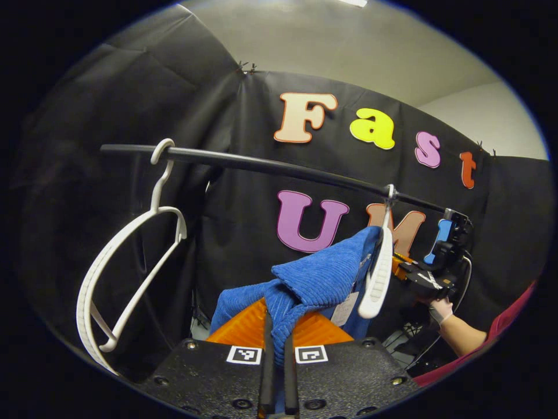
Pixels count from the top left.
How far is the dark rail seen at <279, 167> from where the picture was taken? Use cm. Looking through the camera, the dark rail seen at <279, 167> is about 21.0 cm away.
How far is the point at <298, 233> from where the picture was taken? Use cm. Looking through the camera, the point at <298, 233> is about 78.7 cm away.
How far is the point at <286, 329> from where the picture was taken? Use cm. Looking through the camera, the point at <286, 329> is about 8.3 cm away.
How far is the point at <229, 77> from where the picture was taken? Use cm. Looking through the camera, the point at <229, 77> is about 61.9 cm away.
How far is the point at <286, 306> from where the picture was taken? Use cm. Looking through the camera, the point at <286, 306> is about 10.5 cm away.
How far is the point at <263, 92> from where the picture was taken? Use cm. Looking through the camera, the point at <263, 92> is about 72.1 cm away.
